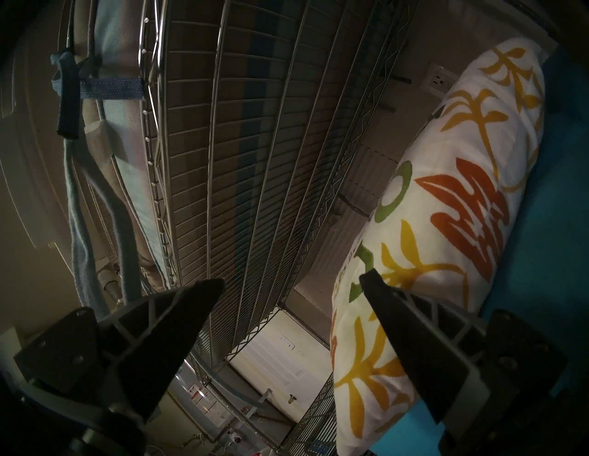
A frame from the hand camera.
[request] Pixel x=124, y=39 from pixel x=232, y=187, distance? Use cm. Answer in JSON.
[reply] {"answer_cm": 17.8}
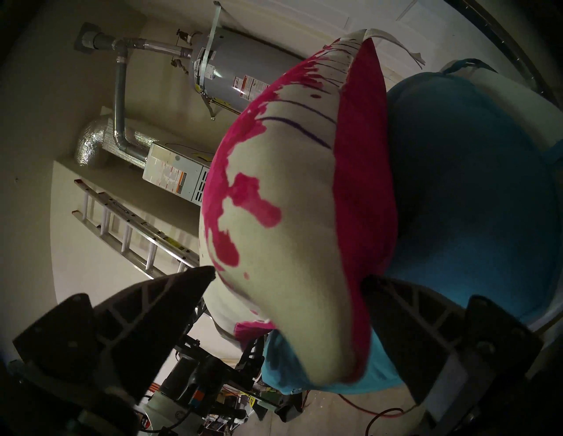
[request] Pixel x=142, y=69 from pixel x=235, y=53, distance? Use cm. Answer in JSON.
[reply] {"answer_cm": 138.9}
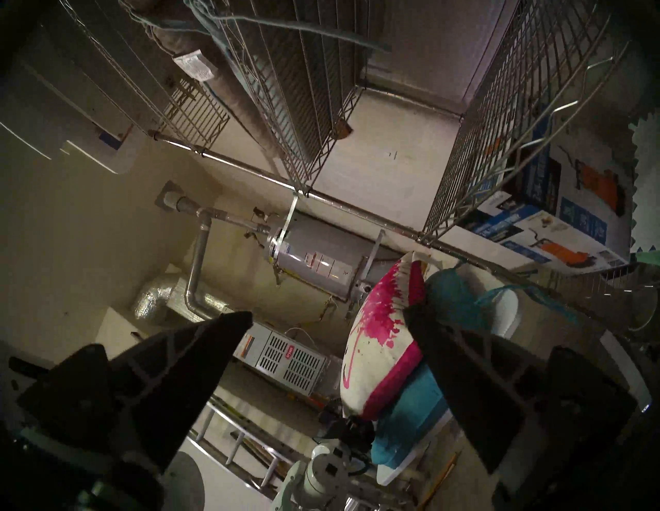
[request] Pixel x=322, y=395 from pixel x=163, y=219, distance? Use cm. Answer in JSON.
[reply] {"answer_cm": 243.0}
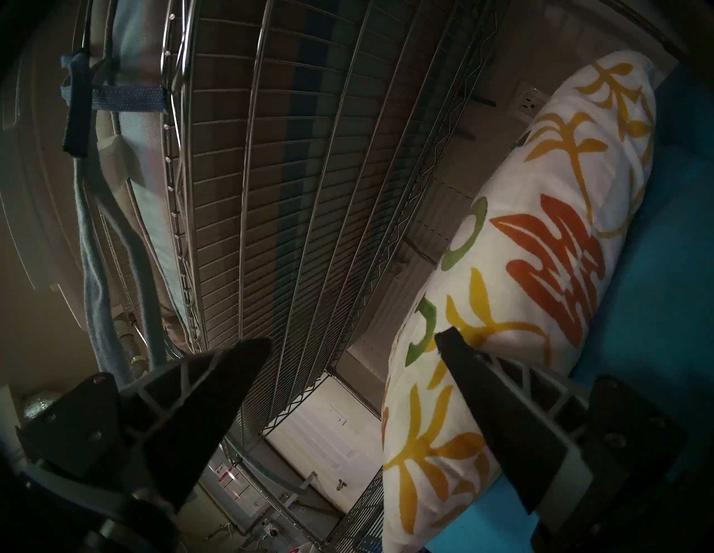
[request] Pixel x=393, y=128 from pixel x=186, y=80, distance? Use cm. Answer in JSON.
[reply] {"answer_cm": 27.1}
